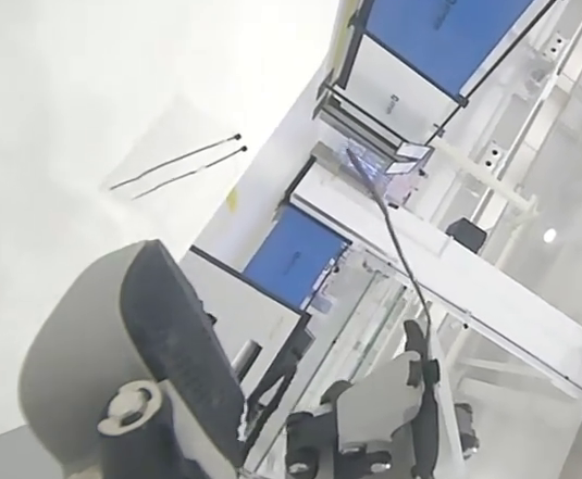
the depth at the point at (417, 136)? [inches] 155.9 in
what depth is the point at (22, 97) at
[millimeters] 272 mm
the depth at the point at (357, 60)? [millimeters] 3527 mm
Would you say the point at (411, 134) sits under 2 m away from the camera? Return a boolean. false
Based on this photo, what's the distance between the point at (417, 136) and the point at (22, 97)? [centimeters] 394.6 cm
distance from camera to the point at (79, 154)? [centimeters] 35.2 cm
